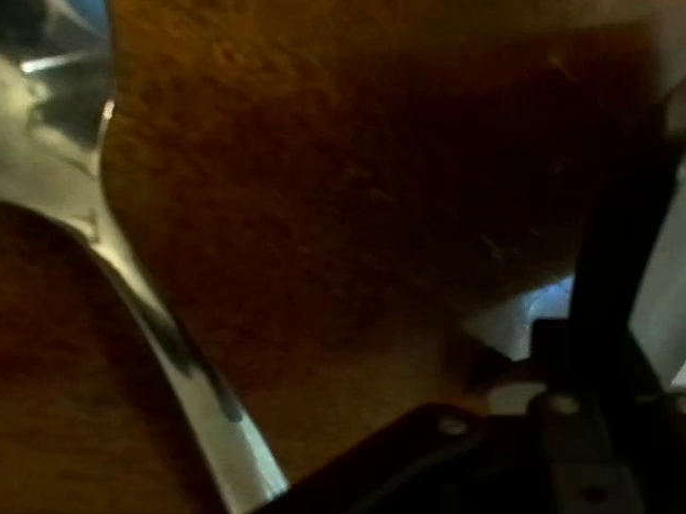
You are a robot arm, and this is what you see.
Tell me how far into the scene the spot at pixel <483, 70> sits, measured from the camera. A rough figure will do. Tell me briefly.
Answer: About 21 cm from the camera.
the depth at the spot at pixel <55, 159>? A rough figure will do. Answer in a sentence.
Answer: It's roughly 13 cm from the lens.
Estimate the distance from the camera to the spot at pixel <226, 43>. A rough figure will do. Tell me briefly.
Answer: Roughly 16 cm from the viewpoint.
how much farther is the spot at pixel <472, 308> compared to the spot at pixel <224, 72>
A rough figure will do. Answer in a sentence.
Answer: The spot at pixel <472, 308> sits 7 cm further back.
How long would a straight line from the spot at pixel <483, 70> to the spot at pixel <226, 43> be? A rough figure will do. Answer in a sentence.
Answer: It's about 8 cm.
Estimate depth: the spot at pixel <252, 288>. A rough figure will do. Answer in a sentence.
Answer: That's 17 cm.
